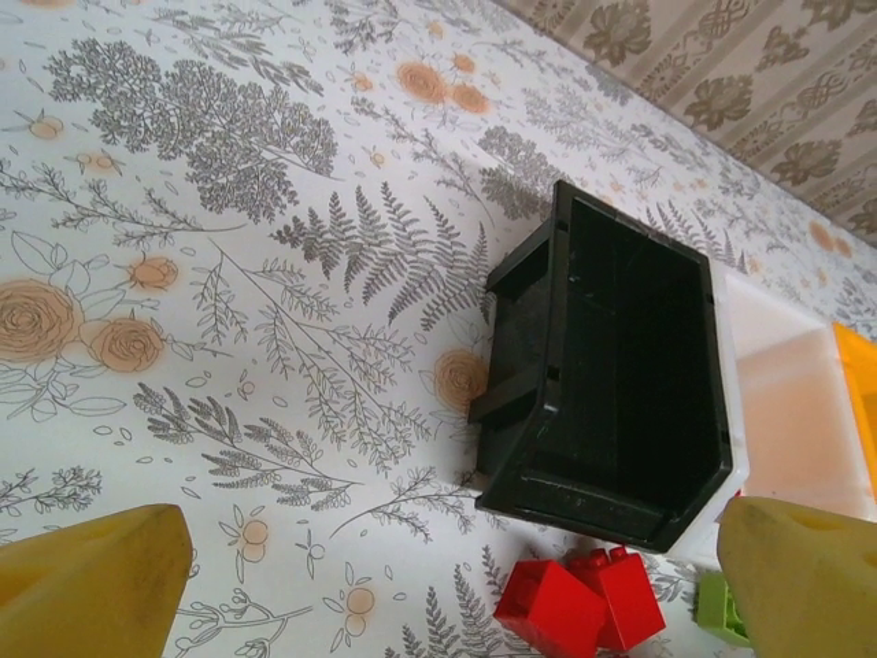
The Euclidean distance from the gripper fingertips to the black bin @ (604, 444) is 271 mm.
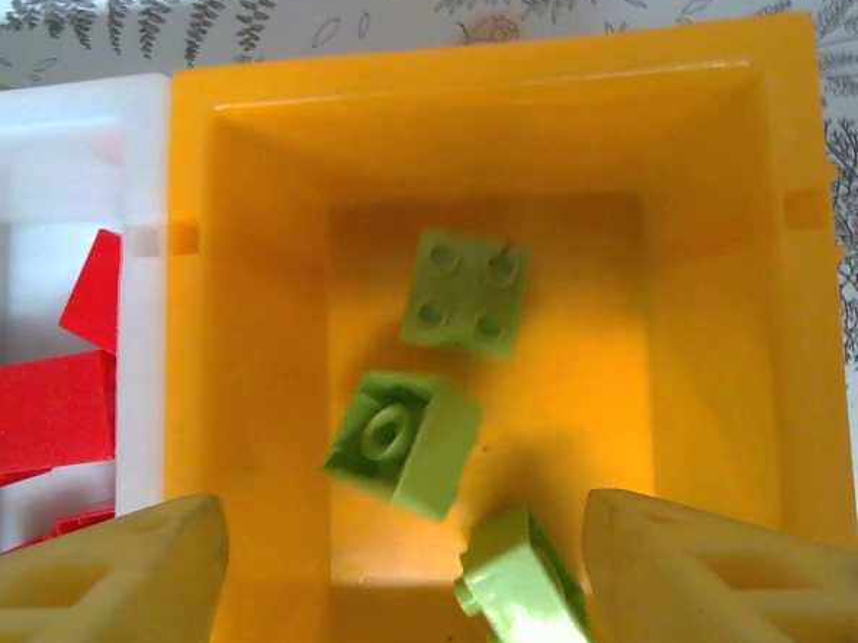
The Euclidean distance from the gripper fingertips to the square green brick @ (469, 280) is 79 mm.
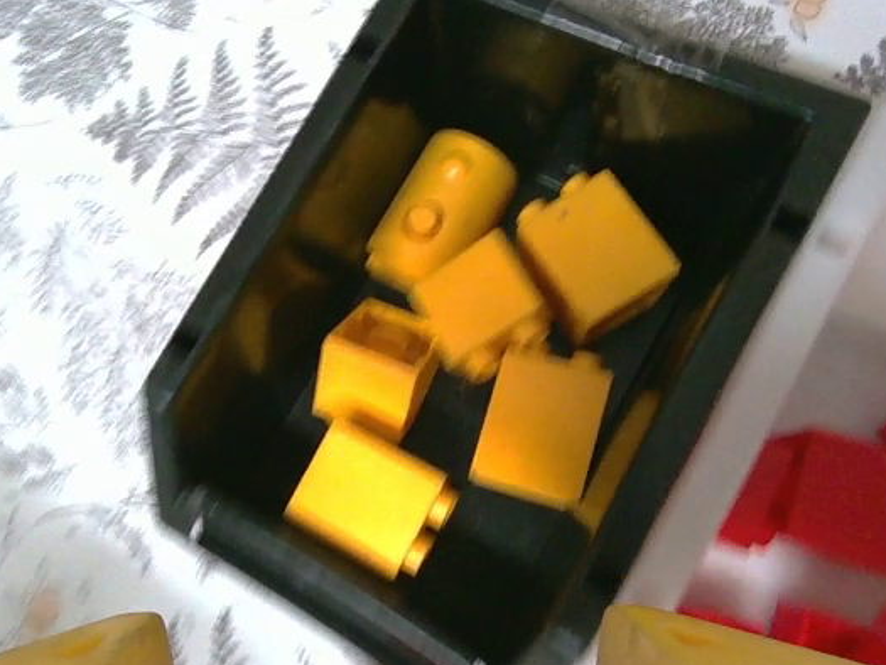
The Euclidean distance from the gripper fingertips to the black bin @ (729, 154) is 148 mm.
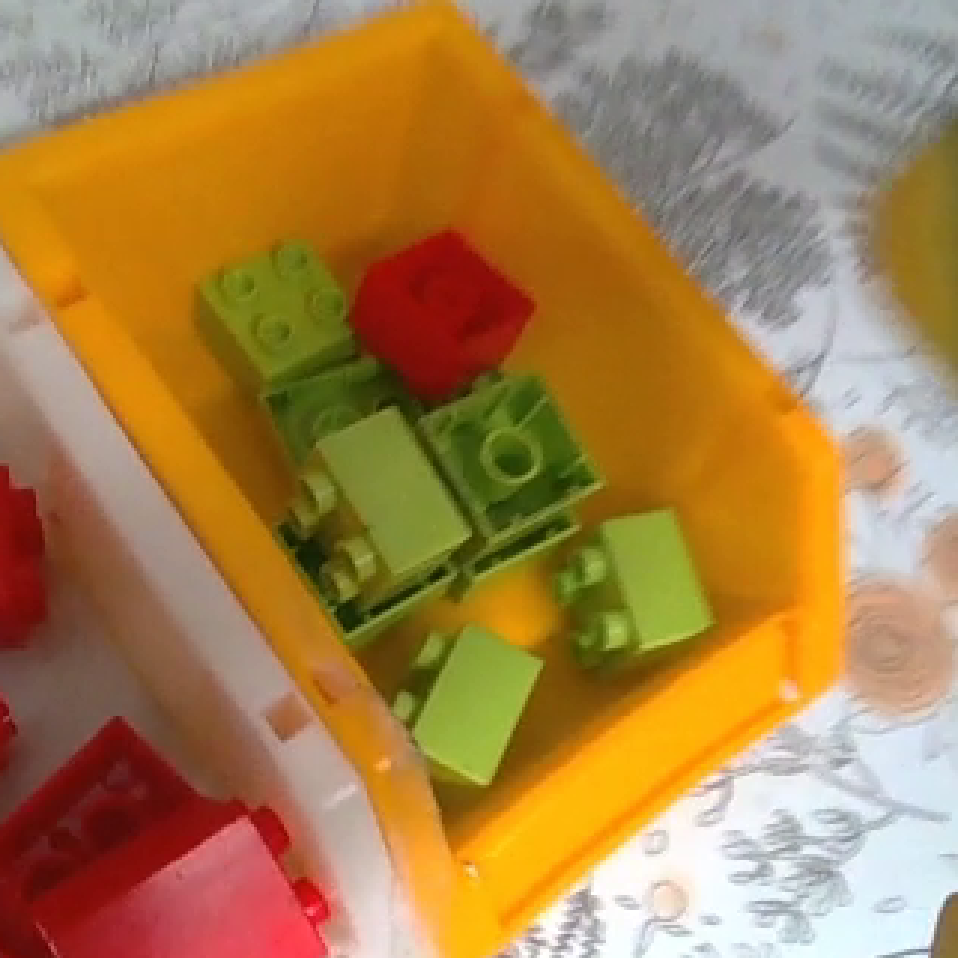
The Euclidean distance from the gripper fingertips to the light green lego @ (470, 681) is 154 mm.
